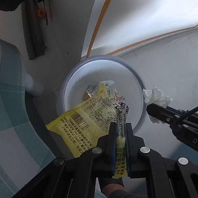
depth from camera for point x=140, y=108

That's 28.0 cm.

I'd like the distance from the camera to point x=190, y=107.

Looks like 57.9 cm.

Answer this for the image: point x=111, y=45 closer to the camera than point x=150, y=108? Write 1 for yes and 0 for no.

0

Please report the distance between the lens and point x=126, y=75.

Depth: 29.9 cm.

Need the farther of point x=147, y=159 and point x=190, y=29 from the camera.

Point x=190, y=29, by depth.

